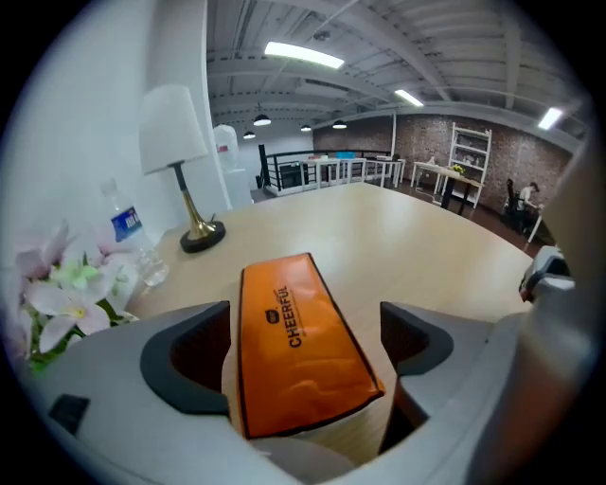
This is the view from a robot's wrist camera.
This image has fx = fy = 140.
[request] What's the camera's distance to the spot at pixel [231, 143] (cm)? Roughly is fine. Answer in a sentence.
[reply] In this image, the depth of the spot at pixel [231, 143] is roughly 111 cm.
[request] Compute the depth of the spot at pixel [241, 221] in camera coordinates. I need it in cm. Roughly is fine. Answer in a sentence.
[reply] The camera sees the spot at pixel [241, 221] at a depth of 43 cm.
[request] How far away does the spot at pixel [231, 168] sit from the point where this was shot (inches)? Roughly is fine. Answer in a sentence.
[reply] The estimated depth of the spot at pixel [231, 168] from the camera is 48 in.
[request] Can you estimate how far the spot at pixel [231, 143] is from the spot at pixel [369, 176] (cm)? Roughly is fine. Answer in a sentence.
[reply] The estimated distance from the spot at pixel [231, 143] to the spot at pixel [369, 176] is 391 cm.
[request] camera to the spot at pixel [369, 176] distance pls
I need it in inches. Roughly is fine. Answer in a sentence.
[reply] The spot at pixel [369, 176] is at a depth of 151 in.
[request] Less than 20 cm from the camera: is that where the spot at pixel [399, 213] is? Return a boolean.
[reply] false
